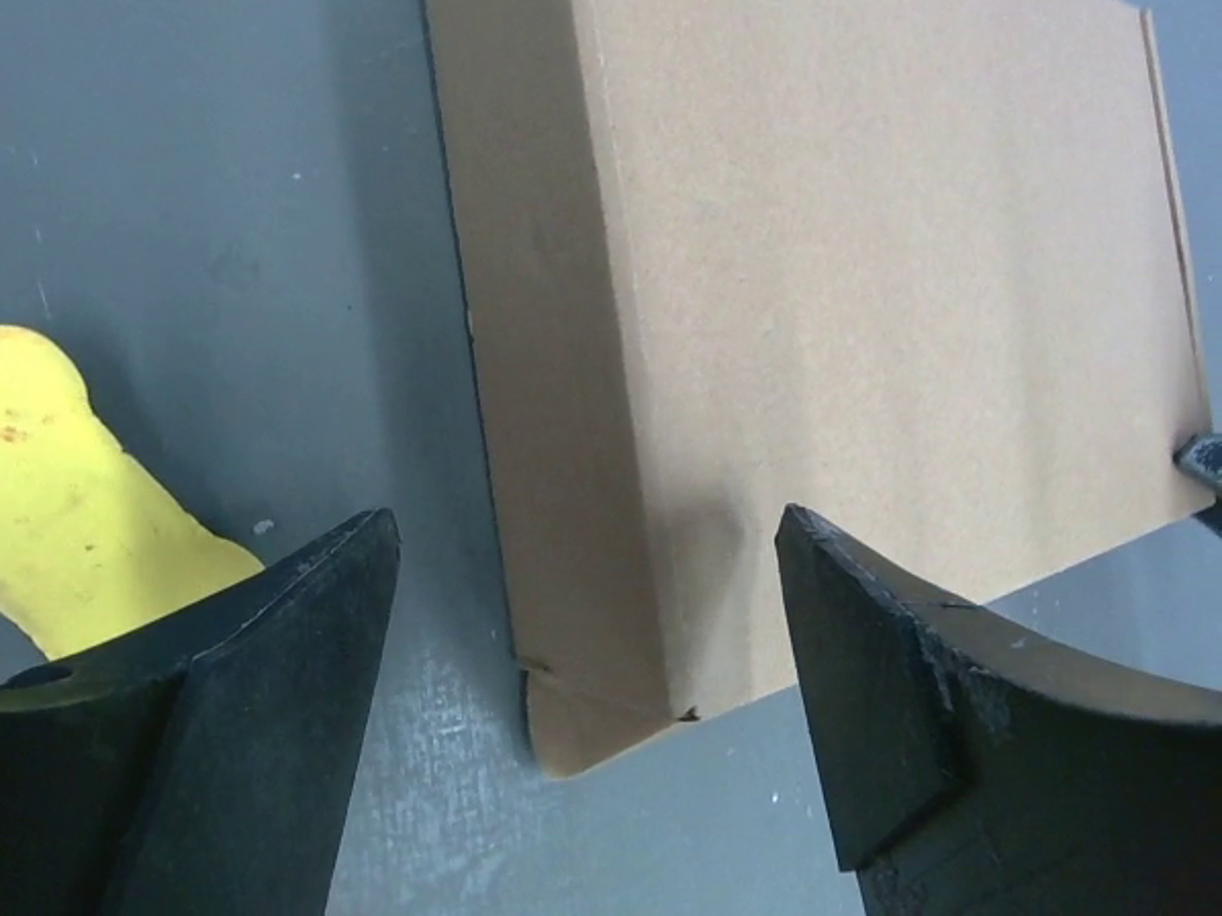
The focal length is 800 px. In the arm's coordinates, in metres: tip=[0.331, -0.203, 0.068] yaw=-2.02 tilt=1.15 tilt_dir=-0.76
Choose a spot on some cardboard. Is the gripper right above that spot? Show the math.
Cardboard: at (820, 225)
Going straight down, the gripper lands at: (461, 540)
Offset right in the picture ≈ 0.055 m
Offset up in the picture ≈ 0.069 m
Picture right, in the arm's axes = (cos(yaw), sin(yaw)) = (cos(-2.02), sin(-2.02)) = (-0.434, -0.901)
Picture up, in the arm's axes = (-sin(yaw), cos(yaw)) = (0.901, -0.434)
Move = offset right · picture right + offset up · picture up = 0.055 · (-0.434, -0.901) + 0.069 · (0.901, -0.434) = (0.038, -0.080) m
New position = tip + move = (0.331, -0.203) + (0.038, -0.080) = (0.369, -0.283) m
Length of the move = √(0.038² + (-0.080)²) = 0.089 m
Lined up (within 0.02 m)? 0.089 ≥ 0.02, so no
